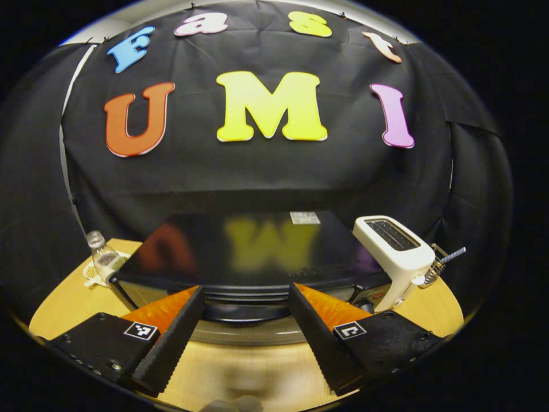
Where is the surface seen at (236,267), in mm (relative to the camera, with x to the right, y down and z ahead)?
(-37, 71, 173)

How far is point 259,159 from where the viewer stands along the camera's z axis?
0.50 meters

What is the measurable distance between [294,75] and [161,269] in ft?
2.12

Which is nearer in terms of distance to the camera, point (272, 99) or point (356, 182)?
point (272, 99)

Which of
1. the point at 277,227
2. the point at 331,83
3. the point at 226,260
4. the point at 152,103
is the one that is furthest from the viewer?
the point at 331,83

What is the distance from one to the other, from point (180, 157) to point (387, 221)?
56.8 centimetres

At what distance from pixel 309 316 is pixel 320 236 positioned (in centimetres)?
15.4

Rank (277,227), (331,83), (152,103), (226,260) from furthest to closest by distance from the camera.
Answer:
(331,83)
(152,103)
(277,227)
(226,260)

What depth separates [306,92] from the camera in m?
0.46

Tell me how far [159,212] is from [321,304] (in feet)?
1.84

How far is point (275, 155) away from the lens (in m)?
0.51

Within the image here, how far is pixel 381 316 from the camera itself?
0.07m

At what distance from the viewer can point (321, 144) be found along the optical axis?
0.51m

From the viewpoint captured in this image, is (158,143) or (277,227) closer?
(277,227)

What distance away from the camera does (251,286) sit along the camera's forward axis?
0.15 meters

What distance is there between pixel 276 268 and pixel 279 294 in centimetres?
3.6

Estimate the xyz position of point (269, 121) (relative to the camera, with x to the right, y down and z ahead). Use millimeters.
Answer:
(-6, -277, 474)

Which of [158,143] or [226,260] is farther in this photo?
[158,143]

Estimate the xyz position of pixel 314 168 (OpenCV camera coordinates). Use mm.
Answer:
(122, -126, 527)

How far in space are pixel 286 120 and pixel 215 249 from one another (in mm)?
455

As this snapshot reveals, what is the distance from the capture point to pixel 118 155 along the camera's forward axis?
417mm

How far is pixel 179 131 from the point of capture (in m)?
0.44

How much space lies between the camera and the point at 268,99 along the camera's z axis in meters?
0.45
